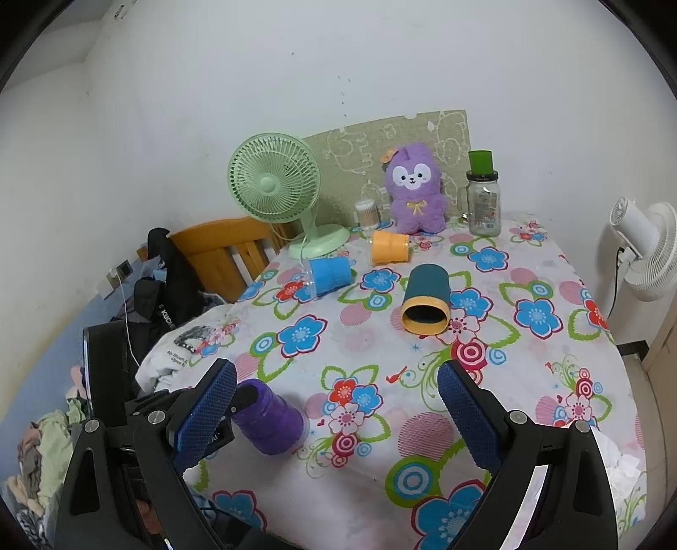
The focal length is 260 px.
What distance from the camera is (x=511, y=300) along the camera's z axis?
0.339 m

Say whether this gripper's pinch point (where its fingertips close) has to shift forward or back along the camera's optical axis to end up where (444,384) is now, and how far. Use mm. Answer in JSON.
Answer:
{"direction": "back", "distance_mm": 20}

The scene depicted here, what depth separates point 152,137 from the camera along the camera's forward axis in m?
0.720

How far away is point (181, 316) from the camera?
0.937 m

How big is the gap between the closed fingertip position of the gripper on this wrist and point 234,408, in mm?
124

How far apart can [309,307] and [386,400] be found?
0.243 meters

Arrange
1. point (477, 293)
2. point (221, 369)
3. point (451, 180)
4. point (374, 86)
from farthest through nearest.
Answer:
point (451, 180) > point (374, 86) > point (477, 293) > point (221, 369)

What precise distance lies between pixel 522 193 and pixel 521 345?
1.619 feet

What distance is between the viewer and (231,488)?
21.8 centimetres

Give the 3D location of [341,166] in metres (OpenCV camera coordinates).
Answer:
(0.011, -0.337, 0.658)

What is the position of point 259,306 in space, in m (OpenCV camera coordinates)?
(-0.164, 0.035, 0.531)

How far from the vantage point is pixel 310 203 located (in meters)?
0.564

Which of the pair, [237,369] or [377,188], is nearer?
[237,369]

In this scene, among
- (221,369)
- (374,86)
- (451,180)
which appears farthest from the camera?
(451,180)

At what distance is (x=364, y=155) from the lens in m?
0.621

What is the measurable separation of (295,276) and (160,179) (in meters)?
0.815

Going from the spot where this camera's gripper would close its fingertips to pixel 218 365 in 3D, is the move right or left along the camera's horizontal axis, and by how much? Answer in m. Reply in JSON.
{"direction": "left", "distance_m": 0.053}

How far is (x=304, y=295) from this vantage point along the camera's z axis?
0.516 meters

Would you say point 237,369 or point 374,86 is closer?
point 237,369

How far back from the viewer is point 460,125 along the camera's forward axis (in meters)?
0.493

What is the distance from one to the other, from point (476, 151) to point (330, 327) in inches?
18.14

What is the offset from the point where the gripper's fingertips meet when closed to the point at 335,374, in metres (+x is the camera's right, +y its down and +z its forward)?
(-0.004, 0.076, 0.205)

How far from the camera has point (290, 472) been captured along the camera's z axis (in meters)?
0.230

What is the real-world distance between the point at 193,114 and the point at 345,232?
0.681 m

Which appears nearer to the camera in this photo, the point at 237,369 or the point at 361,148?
the point at 237,369

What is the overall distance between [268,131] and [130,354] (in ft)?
3.202

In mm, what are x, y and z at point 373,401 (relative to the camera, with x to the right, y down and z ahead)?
(42, 131, 284)
